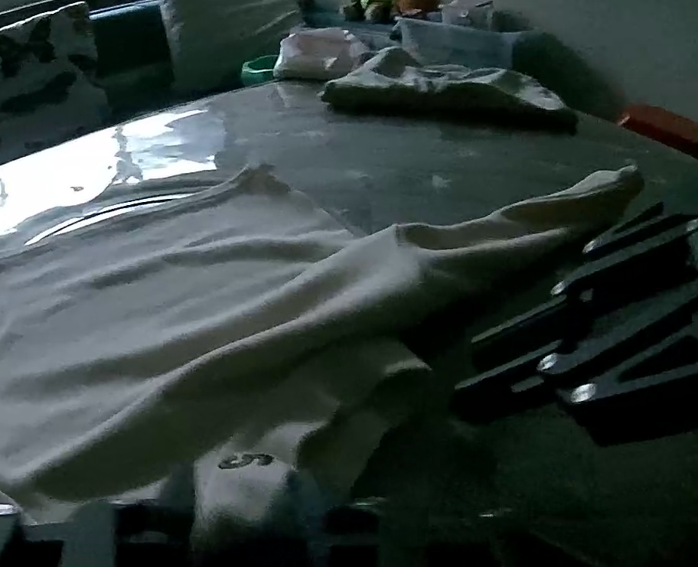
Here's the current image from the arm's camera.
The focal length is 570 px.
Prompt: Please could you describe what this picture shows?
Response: A pale, wrinkled piece of fabric is spread on a shiny table beside a black gripper, with another crumpled cloth and some containers further back.

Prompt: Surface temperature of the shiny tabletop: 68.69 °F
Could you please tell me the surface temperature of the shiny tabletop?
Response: The surface temperature of the shiny tabletop is 68.69 °F.

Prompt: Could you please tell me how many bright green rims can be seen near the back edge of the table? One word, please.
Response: One

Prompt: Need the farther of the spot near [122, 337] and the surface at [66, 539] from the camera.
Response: the spot near [122, 337]

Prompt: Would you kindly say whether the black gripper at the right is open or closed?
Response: The gripper appears to be open.

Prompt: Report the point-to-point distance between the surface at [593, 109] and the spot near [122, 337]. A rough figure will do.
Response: 70 in

